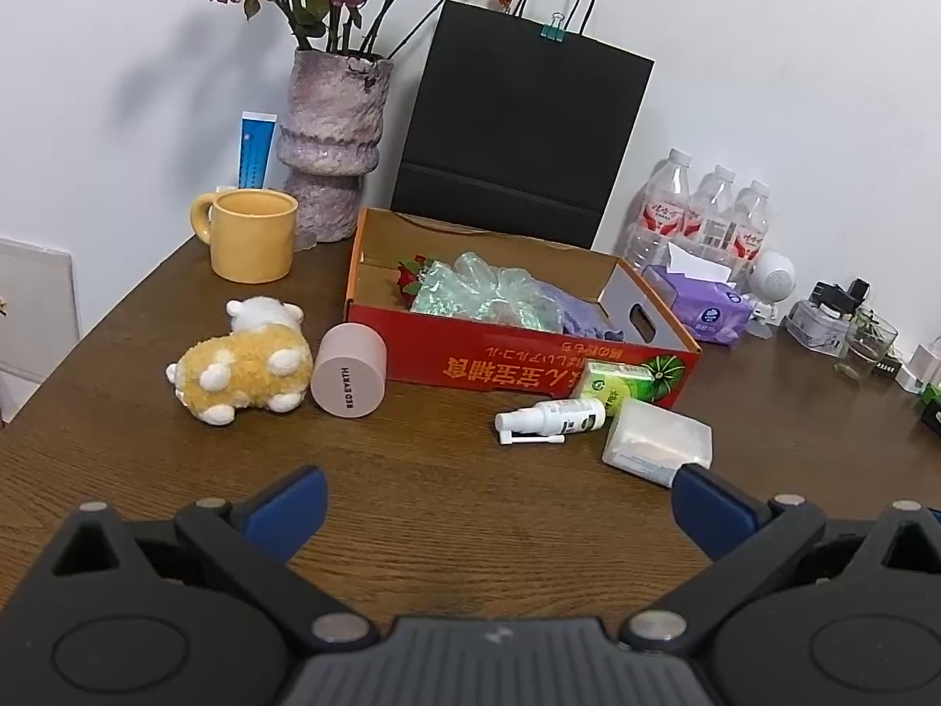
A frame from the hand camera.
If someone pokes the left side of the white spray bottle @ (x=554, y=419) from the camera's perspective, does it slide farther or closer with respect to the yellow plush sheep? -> Farther
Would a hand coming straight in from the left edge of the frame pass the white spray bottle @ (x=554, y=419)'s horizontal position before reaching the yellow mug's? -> No
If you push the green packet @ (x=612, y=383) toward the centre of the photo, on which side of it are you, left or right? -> Right
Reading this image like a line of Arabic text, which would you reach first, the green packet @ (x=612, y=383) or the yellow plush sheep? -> The green packet
